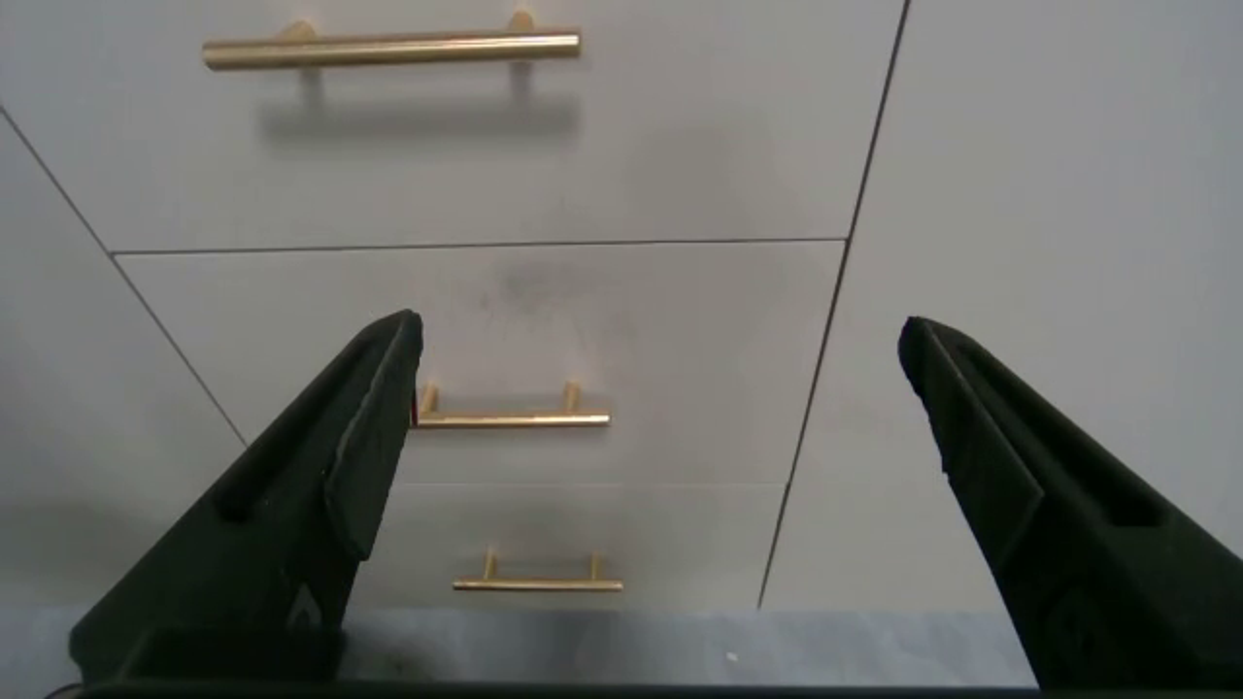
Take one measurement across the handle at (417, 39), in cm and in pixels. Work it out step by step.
Actual size ≈ 13.9 cm
Edges: (202, 48), (579, 33)
Size in pixels = √((579 - 202)² + (48 - 33)²) = 377 px
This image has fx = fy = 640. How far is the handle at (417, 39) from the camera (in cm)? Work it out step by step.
Depth = focal length × actual size / size in pixels = 640 × 13.9 / 377 = 23.6 cm
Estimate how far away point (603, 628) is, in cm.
71.0
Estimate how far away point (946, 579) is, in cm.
61.8
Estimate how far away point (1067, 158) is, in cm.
29.5
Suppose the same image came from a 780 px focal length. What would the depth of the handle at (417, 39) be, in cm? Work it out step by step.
Depth = focal length × actual size / size in pixels = 780 × 13.9 / 377 = 28.8 cm
